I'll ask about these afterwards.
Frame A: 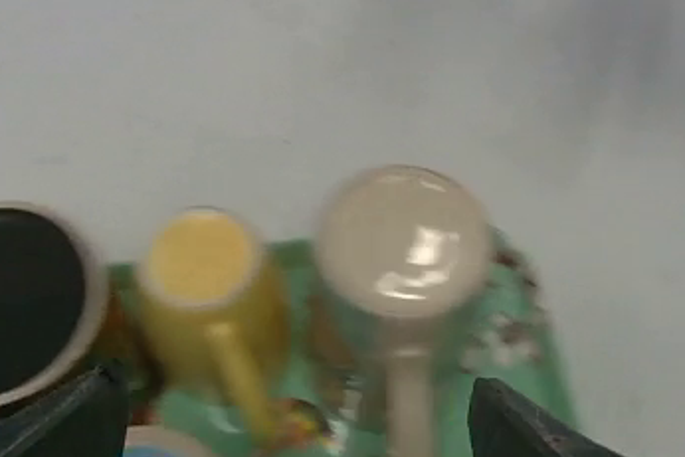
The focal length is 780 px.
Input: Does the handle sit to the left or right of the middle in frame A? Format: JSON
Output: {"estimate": "left"}
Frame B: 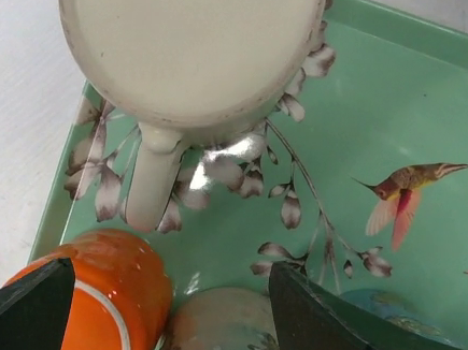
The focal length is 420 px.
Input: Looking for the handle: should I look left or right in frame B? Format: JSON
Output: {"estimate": "left"}
